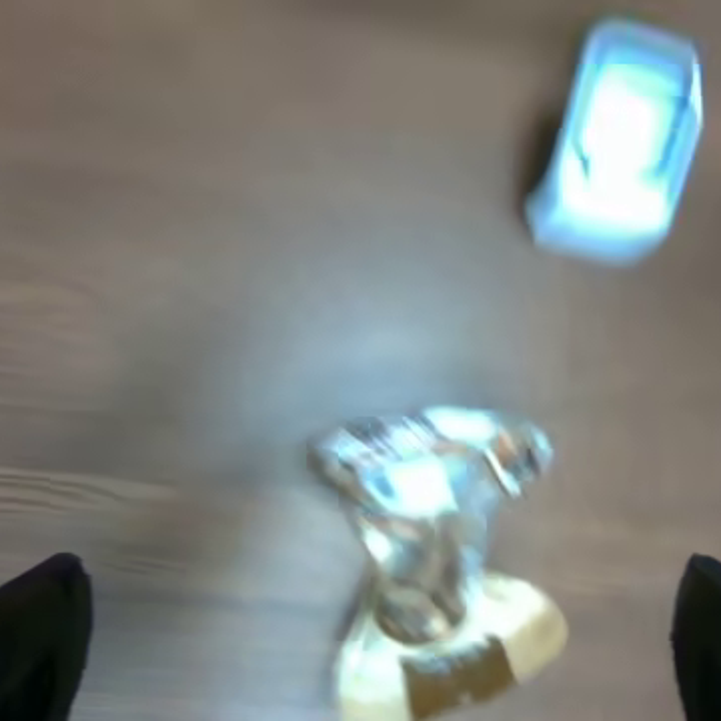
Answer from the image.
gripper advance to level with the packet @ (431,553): 26.3 cm
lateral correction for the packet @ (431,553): right
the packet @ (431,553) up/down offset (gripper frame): 23.2 cm down
